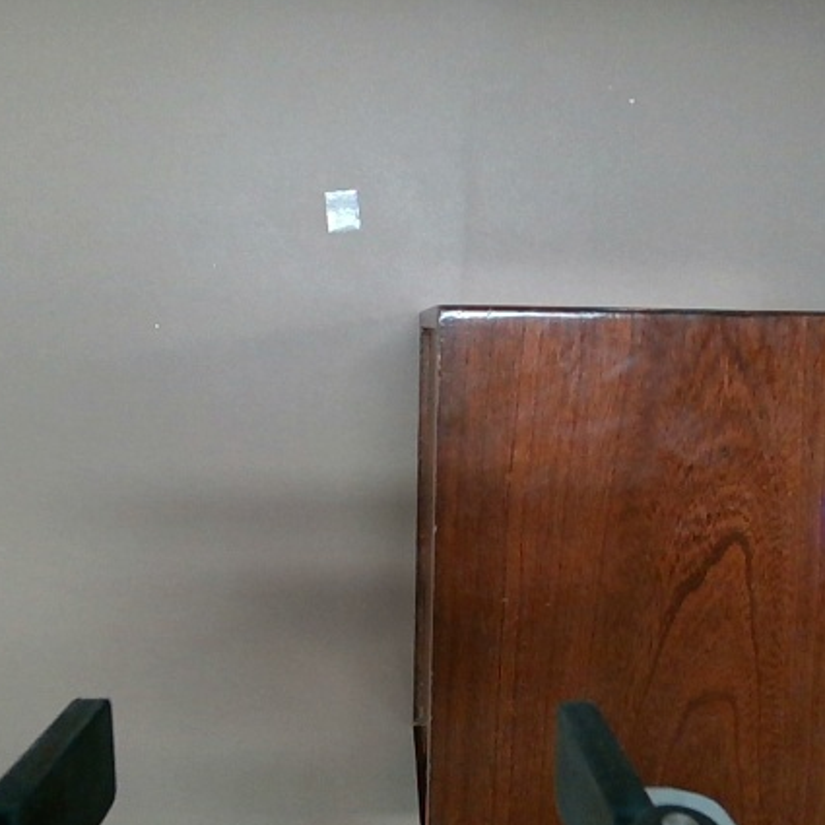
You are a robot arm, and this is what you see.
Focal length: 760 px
<question>Looking at the image, does the box at pixel (670, 593) sit to the right of the end effector? (yes/no)</question>
<answer>Yes.</answer>
<question>what's the forward distance to the box at pixel (670, 593) from the fingertips along the gripper's pointing direction</question>
<answer>22.6 centimeters.</answer>
